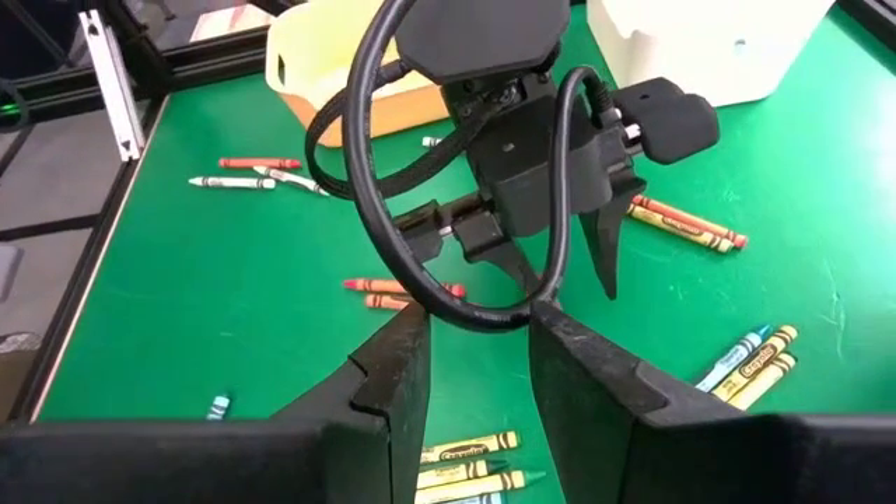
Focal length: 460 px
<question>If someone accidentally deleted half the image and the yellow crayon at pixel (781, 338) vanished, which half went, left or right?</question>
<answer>right</answer>
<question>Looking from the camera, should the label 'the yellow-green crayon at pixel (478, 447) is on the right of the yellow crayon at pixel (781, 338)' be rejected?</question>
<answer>yes</answer>
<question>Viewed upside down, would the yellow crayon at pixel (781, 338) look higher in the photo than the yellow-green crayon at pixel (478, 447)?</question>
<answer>no</answer>
